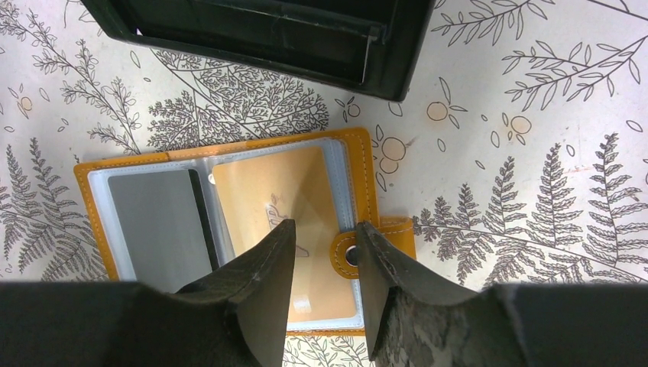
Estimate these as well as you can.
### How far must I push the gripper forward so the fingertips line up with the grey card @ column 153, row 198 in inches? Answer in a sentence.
It's 1.0 inches.

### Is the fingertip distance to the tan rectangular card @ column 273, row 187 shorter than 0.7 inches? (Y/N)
N

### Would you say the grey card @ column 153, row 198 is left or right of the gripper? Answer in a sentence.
That's left.

